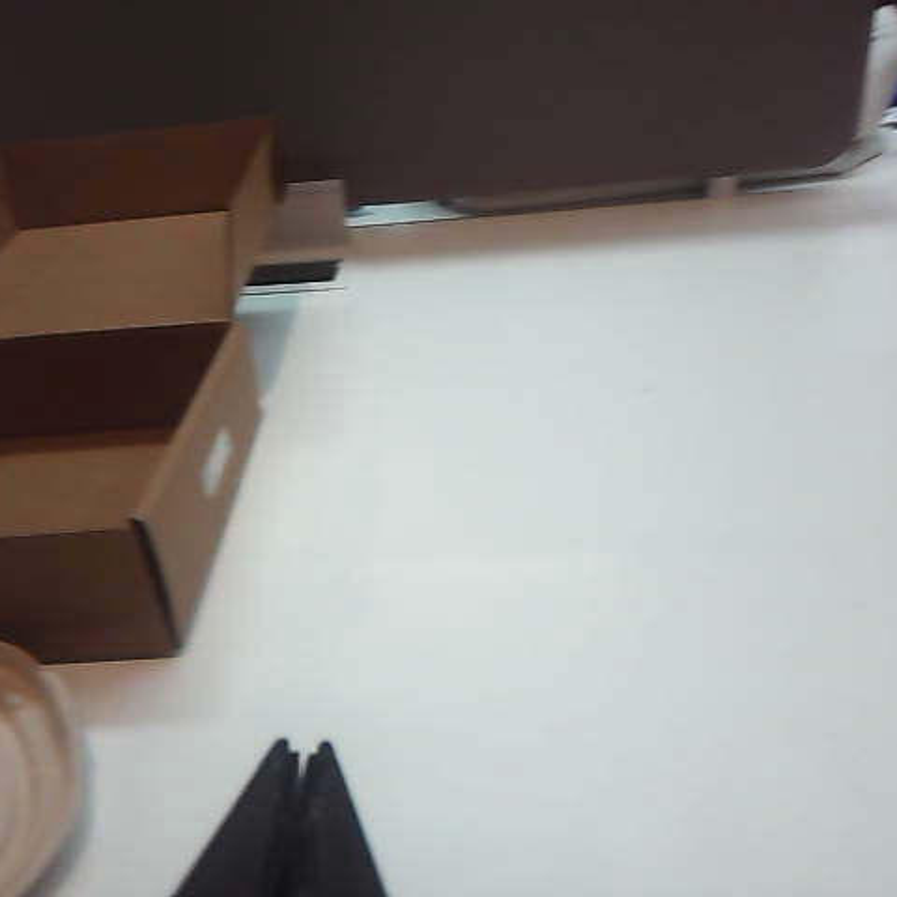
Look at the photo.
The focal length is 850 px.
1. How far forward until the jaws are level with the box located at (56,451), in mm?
337 mm
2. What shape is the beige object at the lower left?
It looks round, with a curved rim.
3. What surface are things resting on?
A plain white tabletop
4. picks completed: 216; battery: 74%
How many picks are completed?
216 picks are completed.
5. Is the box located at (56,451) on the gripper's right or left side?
left
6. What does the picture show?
An open brown cardboard box sits on a white surface near a round beige object, with dark gripper tips at the bottom and a large dark panel behind.
